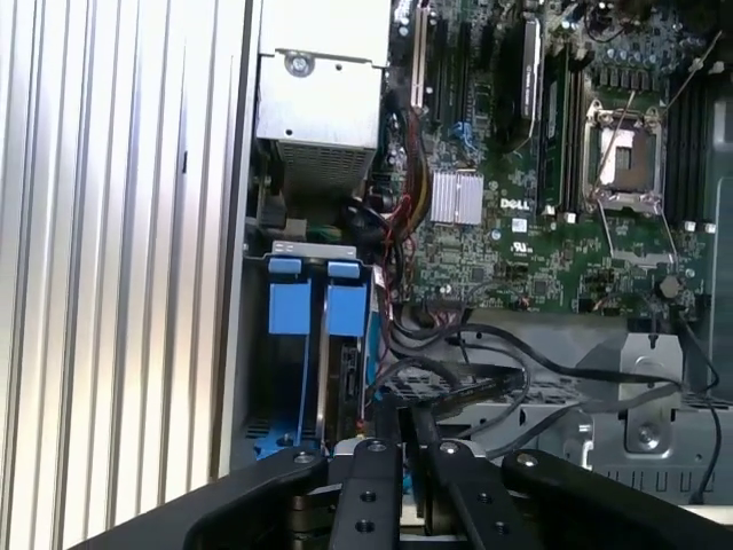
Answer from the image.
Q1. Roughly how far is the spot at (577, 186) from the spot at (411, 197) in the actual scene? Answer in a sentence.
A1. The segment joining the spot at (577, 186) and the spot at (411, 197) has a length of 17.2 centimetres.

Q2. The spot at (577, 186): more than 20 centimetres from the lens or not? Answer yes or no.
A2. Yes

Q3. how far away is the spot at (411, 197) from the camera in this shot
Answer in a sentence.
A3. The range from the camera to the spot at (411, 197) is 31.8 centimetres.

